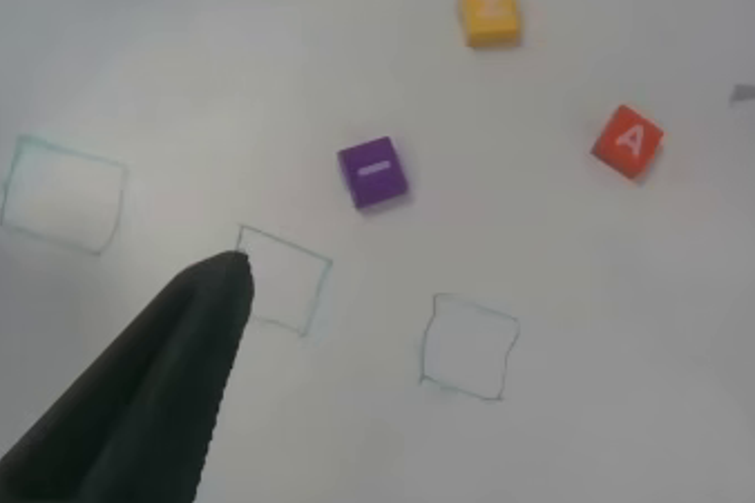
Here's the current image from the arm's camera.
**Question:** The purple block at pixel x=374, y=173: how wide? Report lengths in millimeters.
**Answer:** 29 mm

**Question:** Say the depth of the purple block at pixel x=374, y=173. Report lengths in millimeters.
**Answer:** 389 mm

